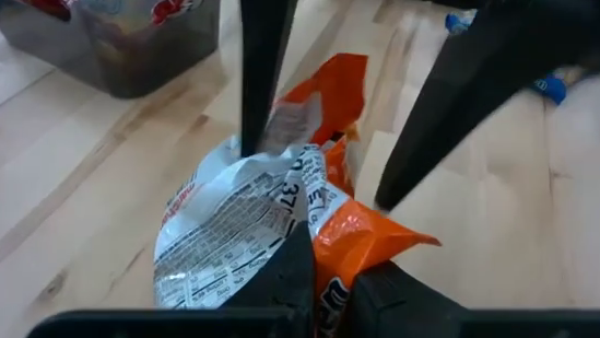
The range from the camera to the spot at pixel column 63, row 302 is 171 mm.
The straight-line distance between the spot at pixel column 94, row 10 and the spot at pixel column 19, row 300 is 189 mm.
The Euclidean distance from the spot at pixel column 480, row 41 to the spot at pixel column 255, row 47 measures 69 mm.
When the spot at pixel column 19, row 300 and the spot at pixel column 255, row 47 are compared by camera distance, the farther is the spot at pixel column 19, row 300.
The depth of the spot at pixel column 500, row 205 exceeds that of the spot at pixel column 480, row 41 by 134 mm.
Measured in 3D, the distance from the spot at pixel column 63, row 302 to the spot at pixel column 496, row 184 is 278 mm.
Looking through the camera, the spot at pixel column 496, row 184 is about 257 mm away.
